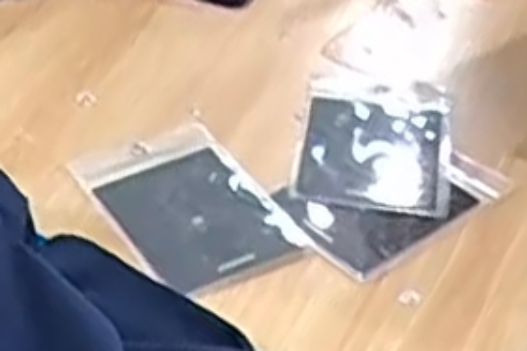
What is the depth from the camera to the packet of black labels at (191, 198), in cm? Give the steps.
Edge pixels: (74, 167), (309, 248)
Real span across the view: about 13.9 cm
Span in the image = sqrt((309 - 74)^2 + (248 - 167)^2) = 249 px
Focal length: about 1160 px
Depth = focal length * real span / span in the image = 1160 * 13.9 / 249 = 64.8 cm
